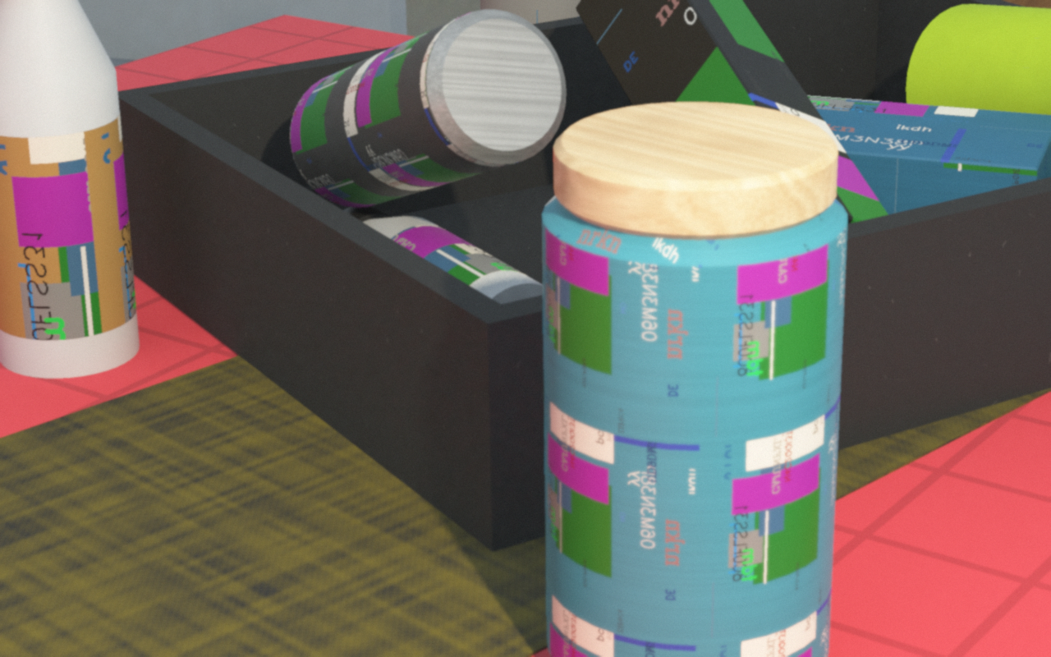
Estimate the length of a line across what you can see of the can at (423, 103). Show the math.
Actual span ≈ 5.1 cm
Opposite edges: (398, 44), (456, 180)
Span in the image = sqrt((456 - 398)^2 + (180 - 44)^2) = 148 px
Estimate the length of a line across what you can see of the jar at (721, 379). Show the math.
Actual span ≈ 7.6 cm
Opposite edges: (543, 379), (840, 379)
Span in the image = 840 - 543 = 297 px
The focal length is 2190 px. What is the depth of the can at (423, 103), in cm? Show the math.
Depth = focal length * actual span / span in the image = 2190 * 5.1 / 148 = 75.5 cm
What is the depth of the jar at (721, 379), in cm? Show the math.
Depth = focal length * actual span / span in the image = 2190 * 7.6 / 297 = 56.0 cm
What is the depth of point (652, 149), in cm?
54.4
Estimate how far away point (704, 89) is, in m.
0.784
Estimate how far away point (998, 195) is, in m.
0.742
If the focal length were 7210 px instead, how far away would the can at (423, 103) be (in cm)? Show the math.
Depth = focal length * actual span / span in the image = 7210 * 5.1 / 148 = 248.5 cm
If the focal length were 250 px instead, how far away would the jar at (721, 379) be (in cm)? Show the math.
Depth = focal length * actual span / span in the image = 250 * 7.6 / 297 = 6.4 cm
